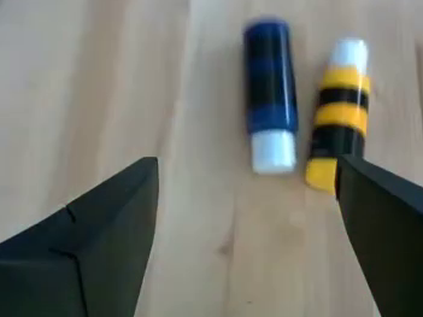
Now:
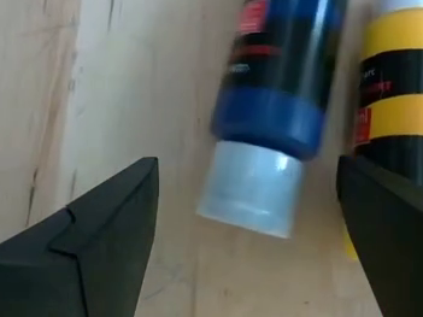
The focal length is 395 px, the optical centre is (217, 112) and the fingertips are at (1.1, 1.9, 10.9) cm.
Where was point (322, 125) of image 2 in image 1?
[297, 118]
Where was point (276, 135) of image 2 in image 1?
[276, 124]
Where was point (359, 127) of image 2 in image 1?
[315, 121]
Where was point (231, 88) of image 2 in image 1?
[253, 105]
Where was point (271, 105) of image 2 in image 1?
[273, 111]
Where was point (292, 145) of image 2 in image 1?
[283, 128]
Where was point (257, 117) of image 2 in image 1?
[266, 116]
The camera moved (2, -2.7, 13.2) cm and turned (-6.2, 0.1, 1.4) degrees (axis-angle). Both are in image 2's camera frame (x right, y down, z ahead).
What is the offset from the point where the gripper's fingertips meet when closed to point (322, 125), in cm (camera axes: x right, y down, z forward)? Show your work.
Match in image 1: (297, 118)
Lens distortion: small
Without the rotation = (297, 118) rotated by (6.2, -0.1, -1.4) degrees = (296, 73)
Disparity in y = 73 - 125 = -52 px
Pixels from centre = 73 - 112 = -39 px
Depth = (focal length * move down - pixels from centre * move ahead) / disparity = (395 * (-2.7) - (-39) * 13.2) / (-52) = (-1066.5 - (-514.8)) / (-52) = -551.7 / (-52) = 10.6 cm
Right of the camera = (x - centre x) * depth / focal length = (322 - 217) * 10.6 / 395 = 2.8 cm
Down from the camera = (y - centre y) * depth / focal length = (125 - 112) * 10.6 / 395 = 0.3 cm
Offset = (right, down, depth) - fingertips = (2.8, 0.3, 10.6) - (1.1, 1.9, 10.9) = (1.7, -1.6, -0.3) cm
Between the fingers? maybe
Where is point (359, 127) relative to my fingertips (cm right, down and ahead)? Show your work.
Match in image 1: (315, 121)
Lens distortion: small
Without the rotation = (315, 121) rotated by (6.2, -0.1, -1.4) degrees = (314, 76)
Disparity in y = 76 - 127 = -51 px
Pixels from centre = 76 - 112 = -36 px
Depth = (focal length * move down - pixels from centre * move ahead) / disparity = (395 * (-2.7) - (-36) * 13.2) / (-51) = (-1066.5 - (-475.2)) / (-51) = -591.3 / (-51) = 11.6 cm
Right of the camera = (x - centre x) * depth / focal length = (359 - 217) * 11.6 / 395 = 4.2 cm
Down from the camera = (y - centre y) * depth / focal length = (127 - 112) * 11.6 / 395 = 0.4 cm
Offset = (right, down, depth) - fingertips = (4.2, 0.4, 11.6) - (1.1, 1.9, 10.9) = (3.1, -1.5, 0.7) cm
Between the fingers? maybe
